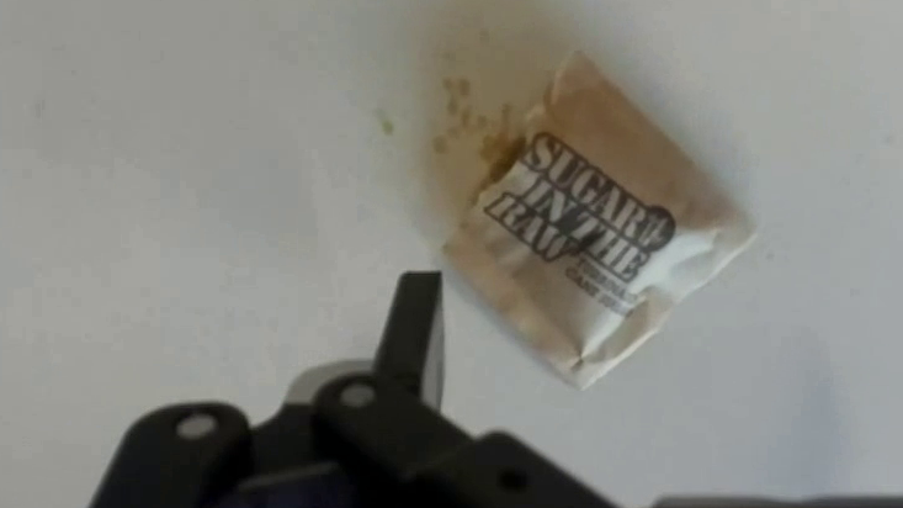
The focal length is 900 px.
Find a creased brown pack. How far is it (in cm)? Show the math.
Position in the image: (594, 232)
Edge pixels: (499, 309), (668, 140)
Size in pixels = √((668 - 499)² + (309 - 140)²) = 239 px
Actual size ≈ 4.7 cm
Depth = focal length × actual size / size in pixels = 900 × 4.7 / 239 = 17.7 cm
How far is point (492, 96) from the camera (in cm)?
17.9
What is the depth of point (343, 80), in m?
0.177
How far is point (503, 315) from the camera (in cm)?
18.0
